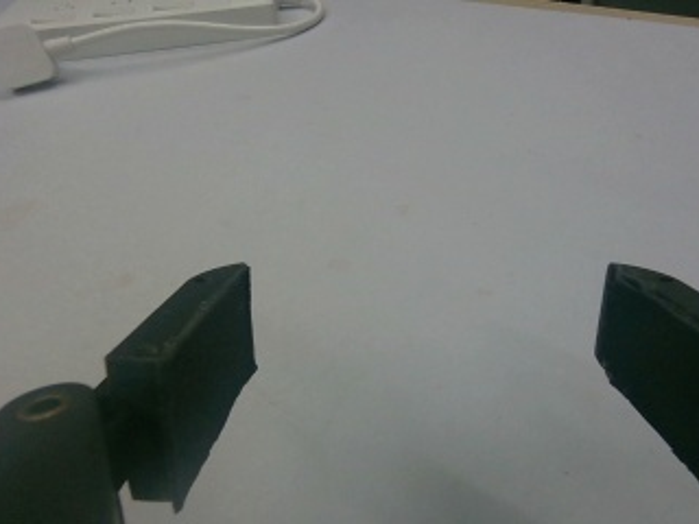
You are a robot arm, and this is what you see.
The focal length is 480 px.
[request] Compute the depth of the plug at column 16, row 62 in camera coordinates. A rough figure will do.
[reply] 34 centimeters from the camera.
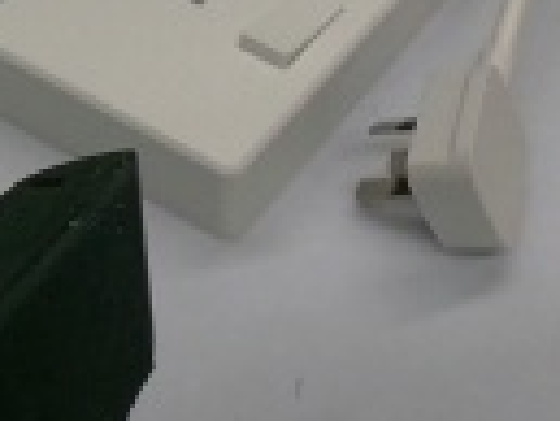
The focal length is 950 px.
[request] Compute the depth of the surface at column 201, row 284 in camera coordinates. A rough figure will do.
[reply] 22 centimeters from the camera.
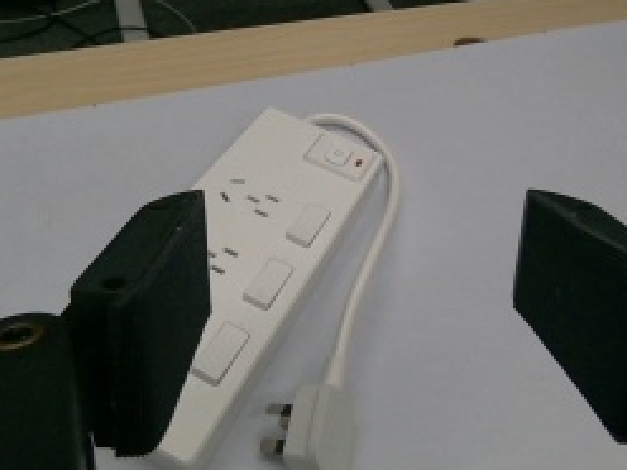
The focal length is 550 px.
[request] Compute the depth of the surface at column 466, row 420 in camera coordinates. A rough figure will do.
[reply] 27 centimeters from the camera.
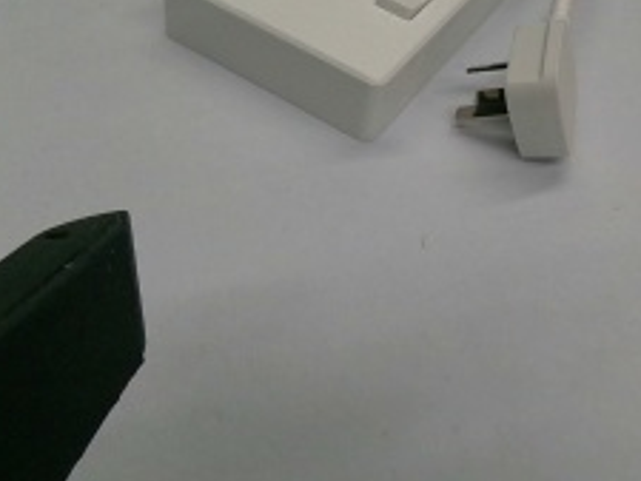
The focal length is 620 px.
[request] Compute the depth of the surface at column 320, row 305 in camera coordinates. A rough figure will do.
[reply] 16 centimeters from the camera.
